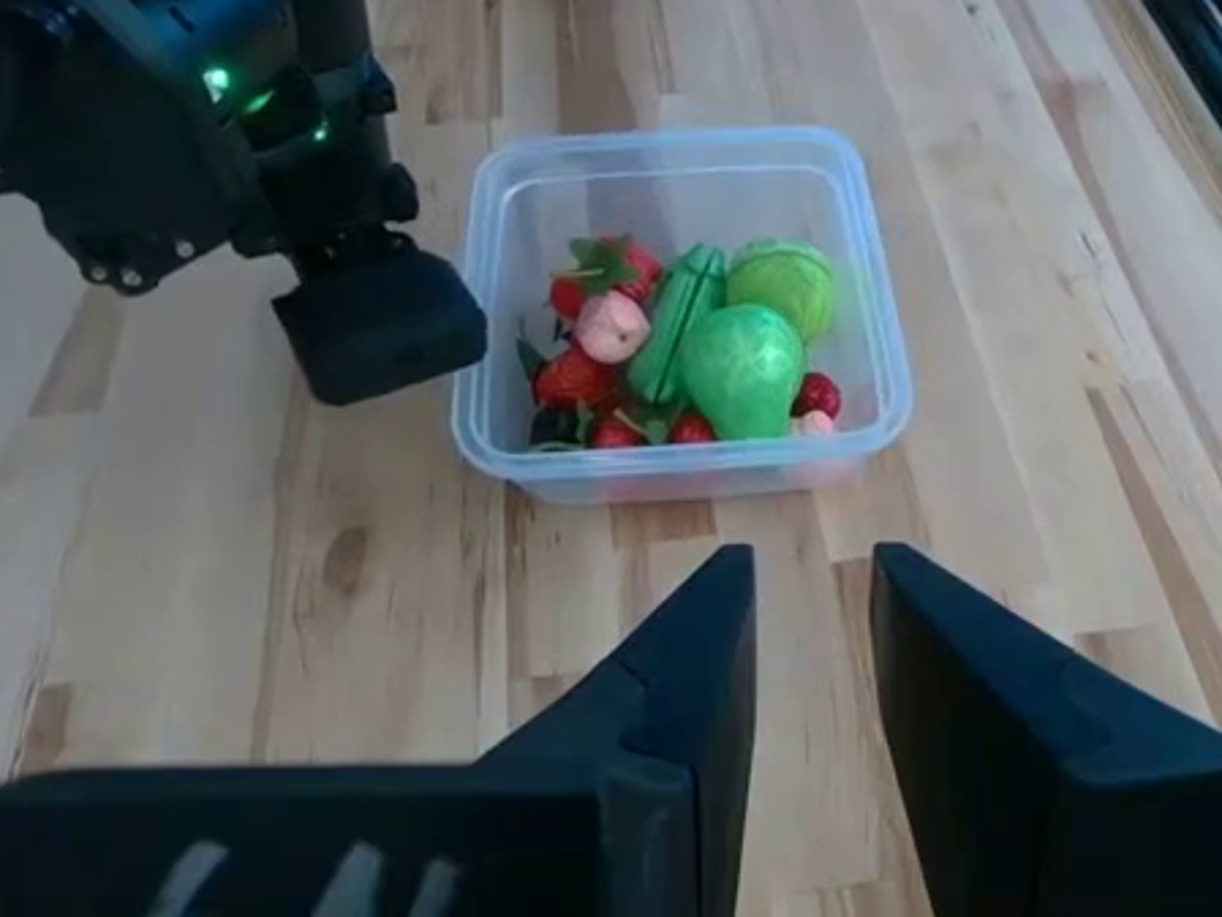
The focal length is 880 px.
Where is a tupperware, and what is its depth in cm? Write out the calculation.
Location: (496, 208)
Edge pixels: (667, 128), (686, 495)
Size in pixels = √((686 − 667)² + (495 − 128)²) = 367 px
True size ≈ 16.9 cm
Distance = focal length × true size / size in pixels = 880 × 16.9 / 367 = 40.5 cm
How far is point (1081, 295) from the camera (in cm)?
43.9
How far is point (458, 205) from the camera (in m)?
0.467
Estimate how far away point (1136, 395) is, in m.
0.409
